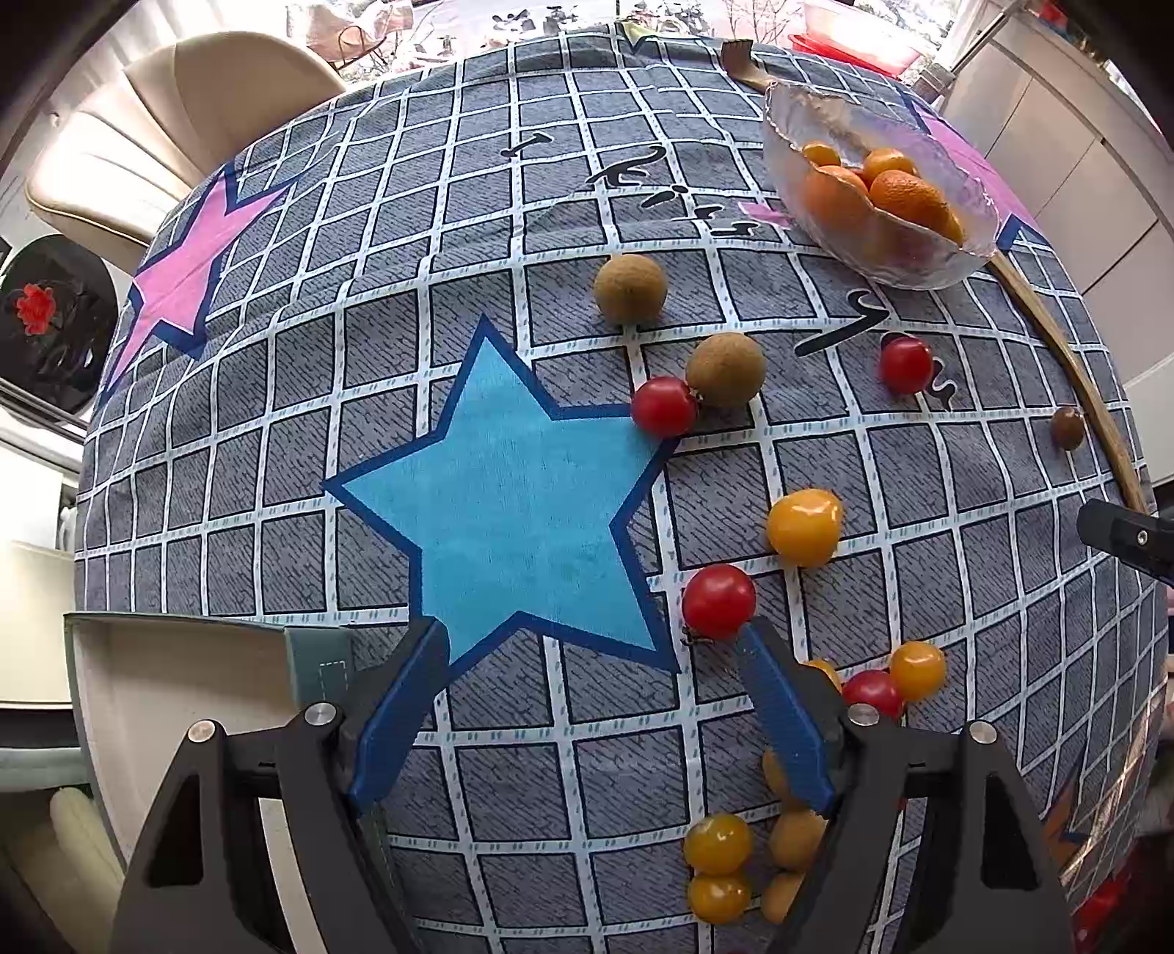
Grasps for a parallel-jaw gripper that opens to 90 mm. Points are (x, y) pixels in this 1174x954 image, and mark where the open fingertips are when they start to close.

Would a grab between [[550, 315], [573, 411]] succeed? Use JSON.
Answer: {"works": false, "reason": "misses"}

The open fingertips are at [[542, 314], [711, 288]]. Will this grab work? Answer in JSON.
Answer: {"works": true}

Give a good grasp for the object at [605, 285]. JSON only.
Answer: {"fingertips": [[565, 300], [694, 307]]}

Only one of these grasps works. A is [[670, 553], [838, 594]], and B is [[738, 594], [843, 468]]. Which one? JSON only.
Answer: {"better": "B", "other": "slips"}

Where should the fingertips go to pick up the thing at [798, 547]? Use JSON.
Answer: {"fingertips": [[770, 467], [822, 600]]}

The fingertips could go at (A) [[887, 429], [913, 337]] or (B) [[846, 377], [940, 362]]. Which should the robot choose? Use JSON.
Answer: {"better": "B", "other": "blocked"}

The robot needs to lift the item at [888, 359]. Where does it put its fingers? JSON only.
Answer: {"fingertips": [[844, 365], [947, 381]]}

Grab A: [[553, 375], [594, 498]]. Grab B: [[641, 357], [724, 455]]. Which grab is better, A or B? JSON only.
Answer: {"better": "B", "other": "misses"}

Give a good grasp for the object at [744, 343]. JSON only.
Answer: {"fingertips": [[660, 346], [732, 451]]}

